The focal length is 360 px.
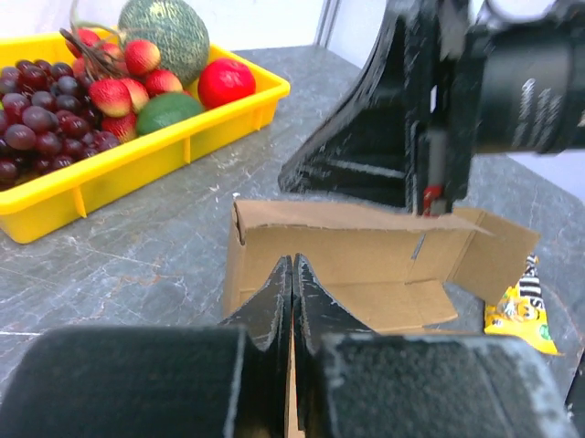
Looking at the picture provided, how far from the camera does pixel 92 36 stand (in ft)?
1.324

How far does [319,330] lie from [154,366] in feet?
0.155

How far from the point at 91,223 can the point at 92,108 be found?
135 mm

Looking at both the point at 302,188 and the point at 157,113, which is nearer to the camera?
the point at 302,188

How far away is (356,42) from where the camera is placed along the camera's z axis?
0.825 m

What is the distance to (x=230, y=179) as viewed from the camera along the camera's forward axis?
412 mm

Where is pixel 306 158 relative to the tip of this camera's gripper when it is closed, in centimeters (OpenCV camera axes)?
(0.7, -5.3, 4.9)

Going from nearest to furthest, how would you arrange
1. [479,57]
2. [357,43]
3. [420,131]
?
[479,57], [420,131], [357,43]

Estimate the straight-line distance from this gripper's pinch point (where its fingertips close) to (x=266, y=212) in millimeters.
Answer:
101

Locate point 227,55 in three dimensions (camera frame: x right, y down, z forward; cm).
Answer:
(-10.2, -23.6, 51.1)

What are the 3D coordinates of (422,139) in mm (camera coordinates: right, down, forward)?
(54, -35, 156)

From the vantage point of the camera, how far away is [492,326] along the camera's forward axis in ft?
1.101

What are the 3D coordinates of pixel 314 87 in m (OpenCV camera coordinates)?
(0.031, -0.244, 0.657)

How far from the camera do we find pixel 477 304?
1.190 feet

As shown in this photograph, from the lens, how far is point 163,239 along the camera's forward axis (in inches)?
12.94

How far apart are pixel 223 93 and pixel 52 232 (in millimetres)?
256

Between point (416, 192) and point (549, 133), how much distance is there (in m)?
0.059

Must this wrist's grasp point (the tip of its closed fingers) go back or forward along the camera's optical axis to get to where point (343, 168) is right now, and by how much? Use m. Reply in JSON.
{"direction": "forward", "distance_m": 0.047}

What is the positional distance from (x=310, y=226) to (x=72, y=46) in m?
0.362

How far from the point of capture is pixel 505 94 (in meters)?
0.141

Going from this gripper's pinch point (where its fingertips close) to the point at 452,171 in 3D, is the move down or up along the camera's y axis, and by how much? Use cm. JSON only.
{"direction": "up", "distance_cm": 4.1}

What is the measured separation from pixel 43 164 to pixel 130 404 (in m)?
0.367

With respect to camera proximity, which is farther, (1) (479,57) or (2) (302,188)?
(2) (302,188)

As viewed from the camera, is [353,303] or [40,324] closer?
[40,324]

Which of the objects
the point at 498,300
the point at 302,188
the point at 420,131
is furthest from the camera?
the point at 498,300

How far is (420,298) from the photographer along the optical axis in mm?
348

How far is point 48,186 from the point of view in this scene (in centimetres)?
26.2
